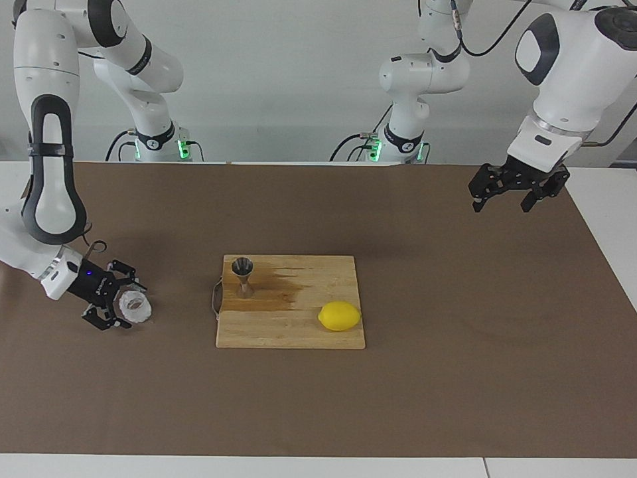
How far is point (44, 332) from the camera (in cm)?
92.2
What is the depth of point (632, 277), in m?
1.032
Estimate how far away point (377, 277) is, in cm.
101.7
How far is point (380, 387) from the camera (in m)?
0.860
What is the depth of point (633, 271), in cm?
104.3
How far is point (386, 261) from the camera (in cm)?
104.5
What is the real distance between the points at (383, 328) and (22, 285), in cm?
87.0
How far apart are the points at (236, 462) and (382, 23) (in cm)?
152.3
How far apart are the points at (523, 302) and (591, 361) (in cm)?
17.5
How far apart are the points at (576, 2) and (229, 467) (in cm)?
100.6
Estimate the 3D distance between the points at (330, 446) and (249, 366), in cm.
22.5
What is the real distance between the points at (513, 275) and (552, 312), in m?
0.116
